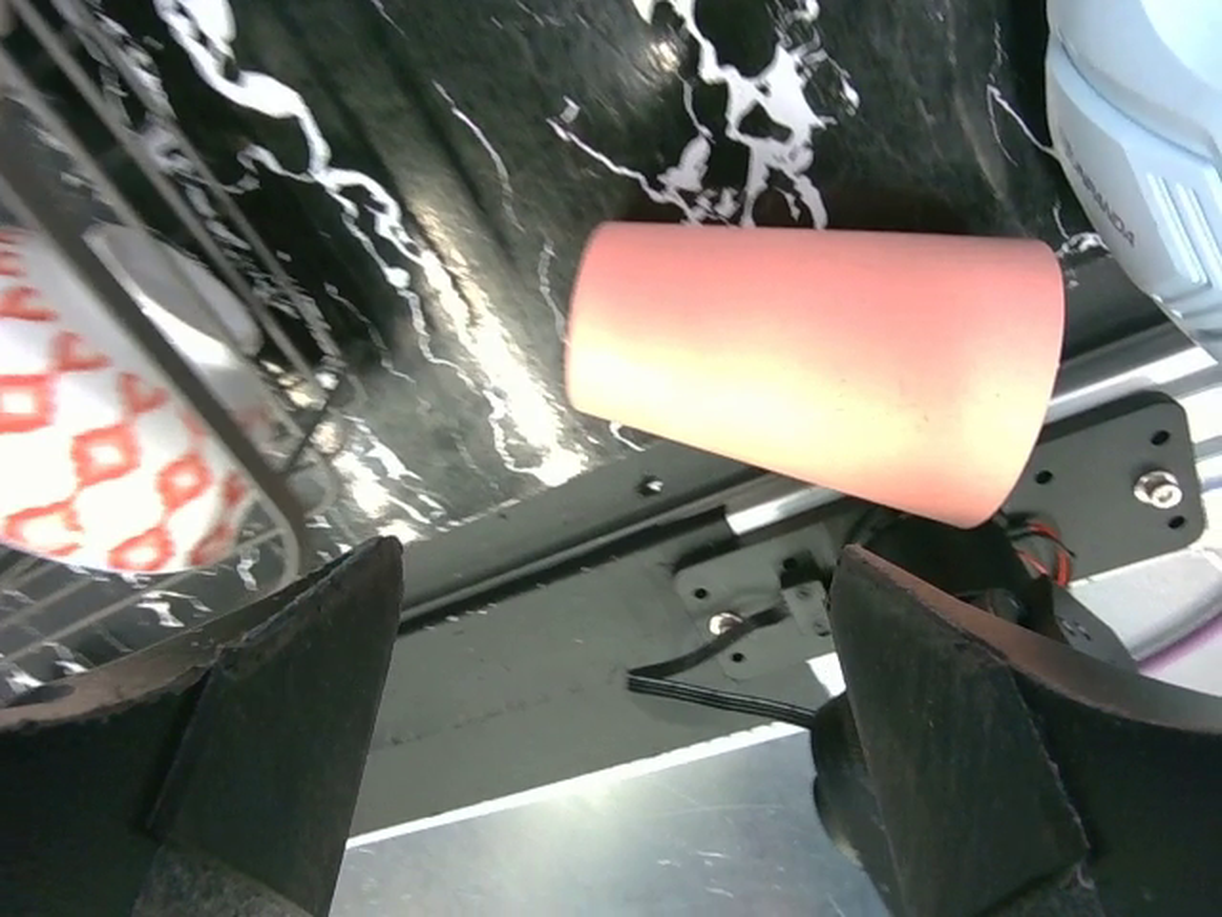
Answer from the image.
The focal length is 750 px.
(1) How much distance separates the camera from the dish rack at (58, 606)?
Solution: The depth is 37.8 centimeters.
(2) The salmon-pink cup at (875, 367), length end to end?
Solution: My estimate is 12.8 centimeters.
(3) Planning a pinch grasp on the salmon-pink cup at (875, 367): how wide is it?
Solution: About 7.1 centimeters.
